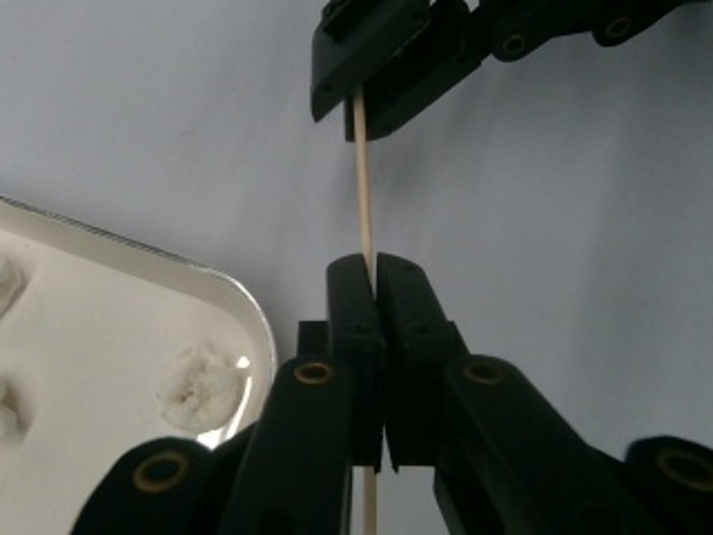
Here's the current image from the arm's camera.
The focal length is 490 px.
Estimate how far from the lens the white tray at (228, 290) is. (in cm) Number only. 14.1
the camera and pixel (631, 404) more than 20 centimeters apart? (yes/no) no
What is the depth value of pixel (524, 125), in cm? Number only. 17.0
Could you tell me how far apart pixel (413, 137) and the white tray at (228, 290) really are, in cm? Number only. 8.2
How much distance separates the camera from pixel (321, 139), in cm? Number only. 16.9
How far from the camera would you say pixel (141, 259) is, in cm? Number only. 14.4
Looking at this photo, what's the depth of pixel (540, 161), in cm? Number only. 16.7
